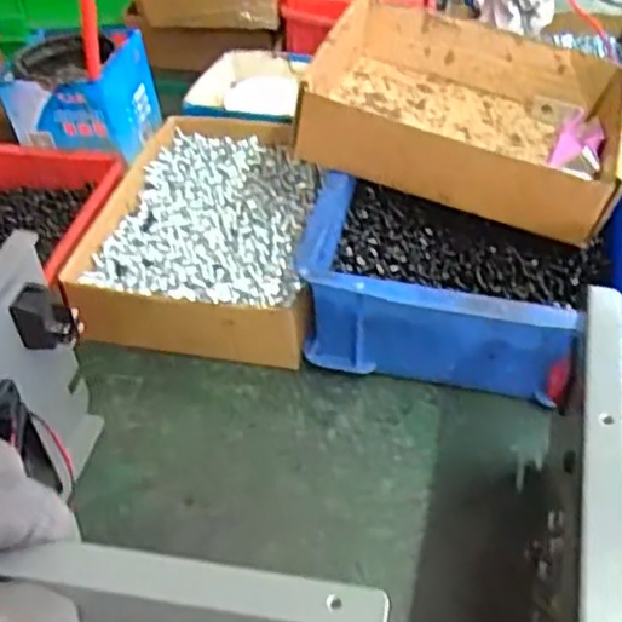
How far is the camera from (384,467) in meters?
0.465

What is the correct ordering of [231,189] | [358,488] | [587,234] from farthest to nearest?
[231,189], [587,234], [358,488]

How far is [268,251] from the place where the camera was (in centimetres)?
56.5

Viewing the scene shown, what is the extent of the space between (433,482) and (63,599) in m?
0.249

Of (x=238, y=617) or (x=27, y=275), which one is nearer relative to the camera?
(x=238, y=617)

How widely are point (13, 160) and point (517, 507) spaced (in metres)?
0.470

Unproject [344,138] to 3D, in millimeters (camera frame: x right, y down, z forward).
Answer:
(21, -110, 501)

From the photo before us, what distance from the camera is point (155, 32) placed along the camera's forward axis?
2.570ft

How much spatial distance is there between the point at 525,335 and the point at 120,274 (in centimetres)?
27.9

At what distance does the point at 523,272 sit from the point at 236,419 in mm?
216

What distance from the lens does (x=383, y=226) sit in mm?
551

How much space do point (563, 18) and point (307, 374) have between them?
0.515m

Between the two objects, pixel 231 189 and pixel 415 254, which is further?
pixel 231 189

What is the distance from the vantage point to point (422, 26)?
24.75 inches

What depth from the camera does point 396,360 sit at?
0.497 m

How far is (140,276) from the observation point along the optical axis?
0.539 meters

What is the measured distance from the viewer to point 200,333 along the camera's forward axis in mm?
517

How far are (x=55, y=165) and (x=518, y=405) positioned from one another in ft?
1.331

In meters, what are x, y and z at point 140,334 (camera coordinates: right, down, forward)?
(-0.116, 0.016, 0.534)

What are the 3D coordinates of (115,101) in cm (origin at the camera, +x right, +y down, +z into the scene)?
(-16.0, -17.2, 64.8)

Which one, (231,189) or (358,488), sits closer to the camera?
(358,488)

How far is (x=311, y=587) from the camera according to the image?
25.3 cm

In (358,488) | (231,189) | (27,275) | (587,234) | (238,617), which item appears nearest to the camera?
(238,617)
